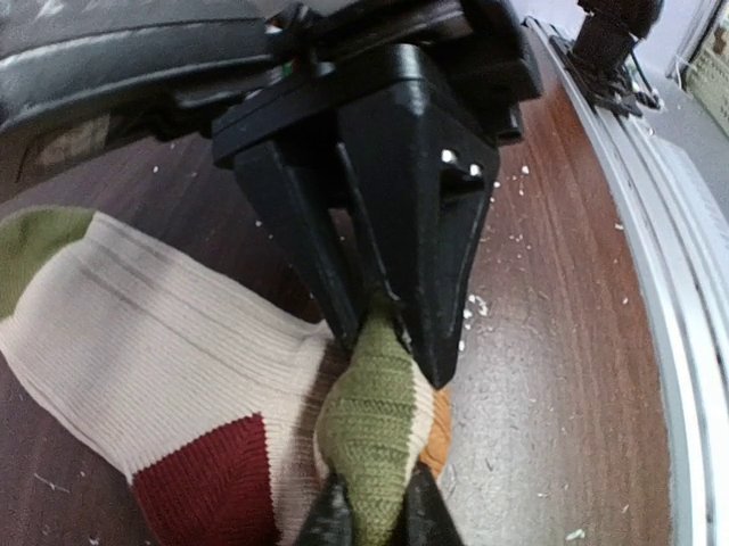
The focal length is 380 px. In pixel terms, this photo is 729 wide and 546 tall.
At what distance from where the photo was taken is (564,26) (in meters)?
0.488

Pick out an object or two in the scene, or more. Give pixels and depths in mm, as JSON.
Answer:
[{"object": "metal rail", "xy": [672, 342], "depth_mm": 154}, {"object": "socks", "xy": [171, 365], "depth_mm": 118}]

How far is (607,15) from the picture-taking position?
10.84 inches

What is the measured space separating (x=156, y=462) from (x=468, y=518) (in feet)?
0.323

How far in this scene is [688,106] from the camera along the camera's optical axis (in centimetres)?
39.4

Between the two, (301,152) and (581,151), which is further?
(581,151)

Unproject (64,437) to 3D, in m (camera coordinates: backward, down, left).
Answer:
(-0.101, 0.057, 0.115)

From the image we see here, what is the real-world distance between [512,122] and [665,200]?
21.3cm

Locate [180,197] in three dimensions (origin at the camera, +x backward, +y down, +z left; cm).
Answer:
(-17.2, -4.4, 9.8)

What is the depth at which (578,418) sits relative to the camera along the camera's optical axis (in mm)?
130

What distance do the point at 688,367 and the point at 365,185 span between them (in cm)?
18.5

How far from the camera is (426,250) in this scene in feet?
0.277

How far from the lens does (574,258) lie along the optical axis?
0.583ft

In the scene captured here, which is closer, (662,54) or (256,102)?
(256,102)

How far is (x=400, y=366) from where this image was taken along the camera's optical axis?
0.092 m

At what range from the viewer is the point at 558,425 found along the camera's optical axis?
0.418ft

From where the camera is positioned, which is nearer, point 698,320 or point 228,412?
point 228,412
